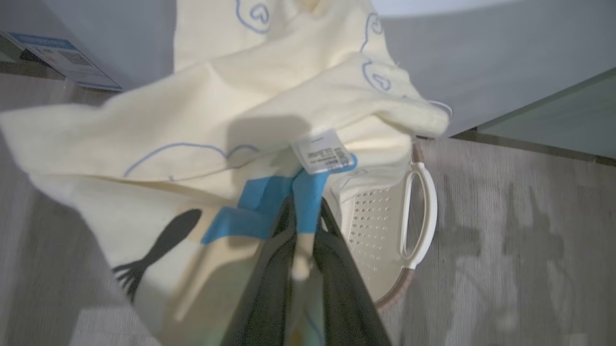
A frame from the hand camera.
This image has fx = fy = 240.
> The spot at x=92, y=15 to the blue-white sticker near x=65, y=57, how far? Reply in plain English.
Straight line: 12.7 centimeters.
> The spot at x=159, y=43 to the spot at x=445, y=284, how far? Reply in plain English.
Straight line: 53.3 centimeters.
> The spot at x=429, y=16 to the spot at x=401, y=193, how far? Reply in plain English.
Straight line: 17.7 centimeters.
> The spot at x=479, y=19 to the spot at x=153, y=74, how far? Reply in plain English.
Straight line: 34.4 centimeters.
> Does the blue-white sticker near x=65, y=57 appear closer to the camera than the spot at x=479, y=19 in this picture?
No.
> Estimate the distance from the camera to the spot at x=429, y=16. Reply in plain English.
That's 16.5 centimeters.
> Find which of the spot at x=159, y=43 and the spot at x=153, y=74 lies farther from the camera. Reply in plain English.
Probably the spot at x=153, y=74.
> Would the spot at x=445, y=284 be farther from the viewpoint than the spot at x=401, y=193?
Yes.
